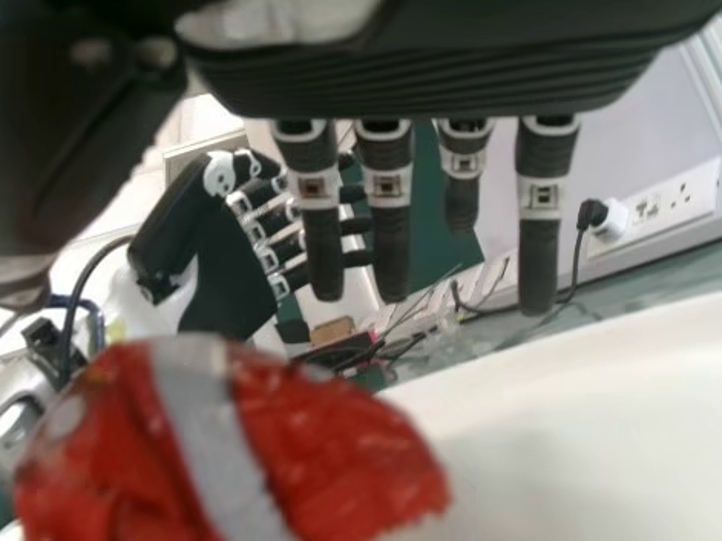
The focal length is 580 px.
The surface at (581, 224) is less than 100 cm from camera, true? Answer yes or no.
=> yes
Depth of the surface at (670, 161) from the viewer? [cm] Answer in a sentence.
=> From where the picture was taken, the surface at (670, 161) is about 72.4 cm away.
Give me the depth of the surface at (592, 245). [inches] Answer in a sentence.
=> The estimated depth of the surface at (592, 245) from the camera is 30.3 in.
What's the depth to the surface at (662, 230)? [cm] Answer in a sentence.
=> The surface at (662, 230) has a depth from the camera of 65.8 cm.
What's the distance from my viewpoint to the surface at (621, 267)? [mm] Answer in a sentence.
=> The surface at (621, 267) is at a depth of 720 mm.
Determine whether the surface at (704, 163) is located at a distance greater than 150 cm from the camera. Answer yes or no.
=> no
